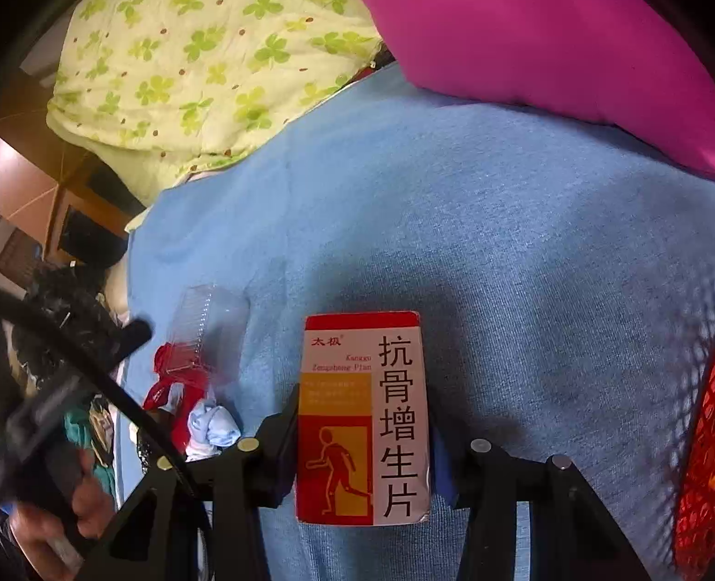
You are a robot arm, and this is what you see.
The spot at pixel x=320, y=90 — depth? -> 20.4 in
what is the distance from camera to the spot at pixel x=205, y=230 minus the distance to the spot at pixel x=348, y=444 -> 12.9 in
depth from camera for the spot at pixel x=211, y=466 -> 2.4 in
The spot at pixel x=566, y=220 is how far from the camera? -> 5.0 in
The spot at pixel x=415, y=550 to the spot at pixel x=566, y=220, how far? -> 7.6 in
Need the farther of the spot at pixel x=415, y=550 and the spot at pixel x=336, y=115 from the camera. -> the spot at pixel x=336, y=115
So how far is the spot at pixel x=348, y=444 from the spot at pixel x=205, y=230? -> 17.1 in
